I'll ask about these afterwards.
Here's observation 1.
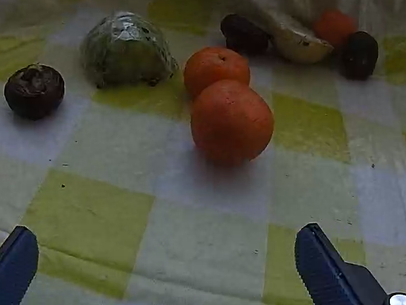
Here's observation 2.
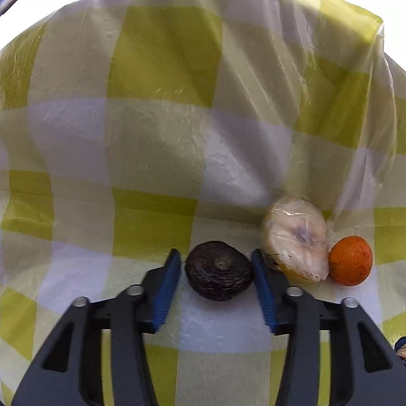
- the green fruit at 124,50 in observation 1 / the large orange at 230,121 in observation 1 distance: 8.7 centimetres
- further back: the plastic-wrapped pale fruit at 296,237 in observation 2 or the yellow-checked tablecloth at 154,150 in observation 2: the plastic-wrapped pale fruit
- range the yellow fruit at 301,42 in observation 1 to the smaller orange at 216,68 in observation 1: 8.7 centimetres
